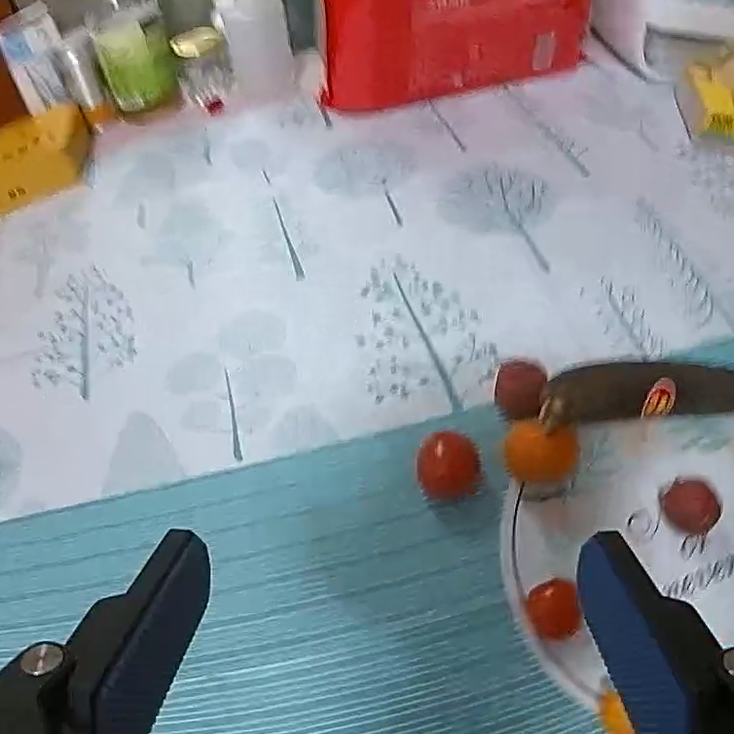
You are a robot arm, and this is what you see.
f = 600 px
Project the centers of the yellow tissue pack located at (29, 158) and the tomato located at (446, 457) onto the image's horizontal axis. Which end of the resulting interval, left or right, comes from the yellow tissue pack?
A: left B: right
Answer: A
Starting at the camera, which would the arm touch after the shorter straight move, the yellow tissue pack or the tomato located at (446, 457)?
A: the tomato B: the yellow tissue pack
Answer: A
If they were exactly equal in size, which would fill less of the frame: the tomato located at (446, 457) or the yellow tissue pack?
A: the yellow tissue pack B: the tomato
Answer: A
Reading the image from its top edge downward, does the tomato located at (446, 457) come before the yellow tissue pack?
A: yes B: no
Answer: B
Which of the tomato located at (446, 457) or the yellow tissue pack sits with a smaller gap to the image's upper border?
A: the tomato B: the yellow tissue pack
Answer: B
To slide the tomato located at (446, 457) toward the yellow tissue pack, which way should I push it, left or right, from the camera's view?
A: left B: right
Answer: A
